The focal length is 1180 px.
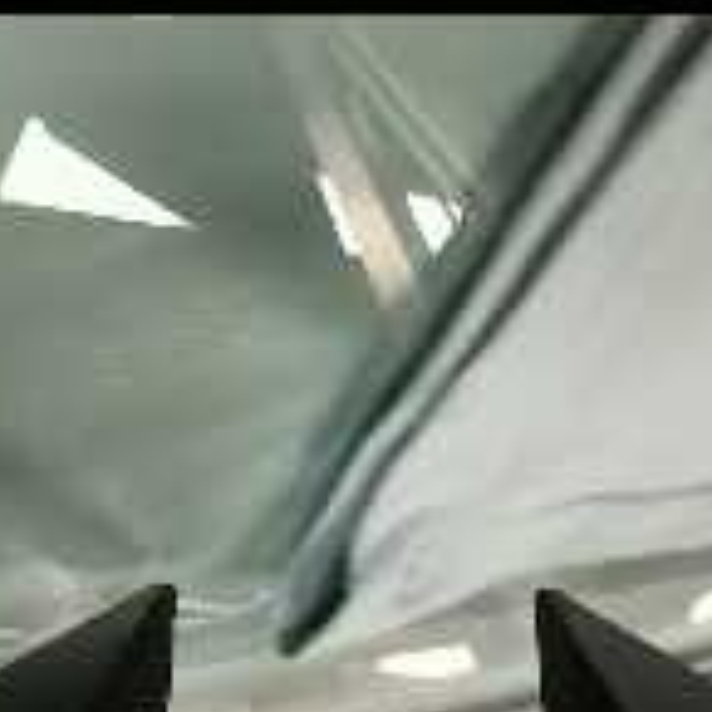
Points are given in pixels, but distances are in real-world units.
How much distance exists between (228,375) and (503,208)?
0.130ft

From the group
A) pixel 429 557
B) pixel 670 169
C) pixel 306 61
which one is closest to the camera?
pixel 306 61

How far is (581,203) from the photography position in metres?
0.15

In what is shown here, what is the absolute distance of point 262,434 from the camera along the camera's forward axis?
0.524ft

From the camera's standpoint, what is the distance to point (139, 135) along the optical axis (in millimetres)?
114

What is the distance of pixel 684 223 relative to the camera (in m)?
0.17

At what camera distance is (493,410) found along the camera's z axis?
0.18m

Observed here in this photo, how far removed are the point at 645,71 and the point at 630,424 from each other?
0.09 meters

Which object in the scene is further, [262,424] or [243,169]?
[262,424]

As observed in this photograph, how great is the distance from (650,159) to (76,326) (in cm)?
7.5

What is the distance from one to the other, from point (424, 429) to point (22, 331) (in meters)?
0.07

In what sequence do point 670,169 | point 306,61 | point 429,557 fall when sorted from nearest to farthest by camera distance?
point 306,61 → point 670,169 → point 429,557

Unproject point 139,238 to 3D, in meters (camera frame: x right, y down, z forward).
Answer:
(-0.022, -0.012, 0.123)

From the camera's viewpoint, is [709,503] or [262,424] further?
[709,503]

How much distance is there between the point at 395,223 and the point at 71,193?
0.04 m

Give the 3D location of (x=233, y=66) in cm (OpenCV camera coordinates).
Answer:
(-1.2, -2.7, 11.3)

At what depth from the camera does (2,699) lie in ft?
0.28

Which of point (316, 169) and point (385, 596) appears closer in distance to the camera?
point (316, 169)

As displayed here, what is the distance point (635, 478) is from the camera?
9.09 inches

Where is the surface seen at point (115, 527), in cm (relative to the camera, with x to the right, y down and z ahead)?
(-3.3, 2.3, 16.0)

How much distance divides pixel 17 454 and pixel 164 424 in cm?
1.9

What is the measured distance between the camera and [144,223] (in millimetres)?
122

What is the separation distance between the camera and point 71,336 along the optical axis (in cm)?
12.9
